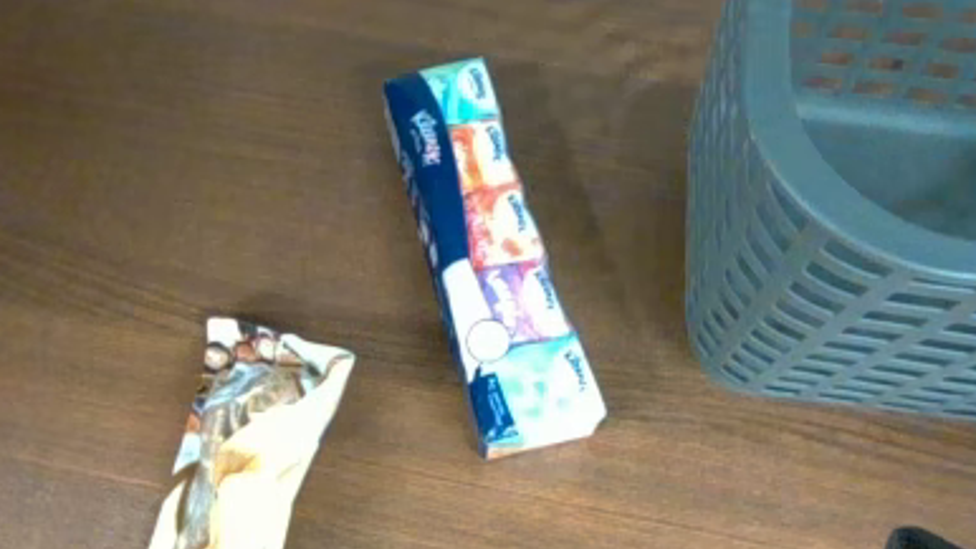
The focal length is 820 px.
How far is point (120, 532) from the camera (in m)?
0.495
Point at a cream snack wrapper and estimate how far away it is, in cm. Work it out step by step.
Position in the image: (274, 375)
Endpoints: (167, 498), (285, 537)
Apparent span = √((285 - 167)² + (537 - 498)²) = 124 px
Physical span ≈ 7.5 cm
Depth = focal length · physical span / apparent span = 820 · 7.5 / 124 = 49.6 cm
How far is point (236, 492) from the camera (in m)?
0.444
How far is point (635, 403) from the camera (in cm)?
53.2
